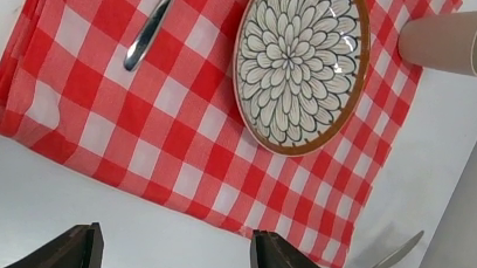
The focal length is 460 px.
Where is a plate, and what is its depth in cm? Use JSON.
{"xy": [304, 35], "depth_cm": 50.5}
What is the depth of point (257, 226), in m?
0.542
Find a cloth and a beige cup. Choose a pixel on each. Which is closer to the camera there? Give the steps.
Cloth: at (159, 132), depth ≈ 43.6 cm
Beige cup: at (457, 42), depth ≈ 54.9 cm
Depths: 43.6 < 54.9
Closer: cloth
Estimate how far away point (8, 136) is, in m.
0.347
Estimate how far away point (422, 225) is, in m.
0.813
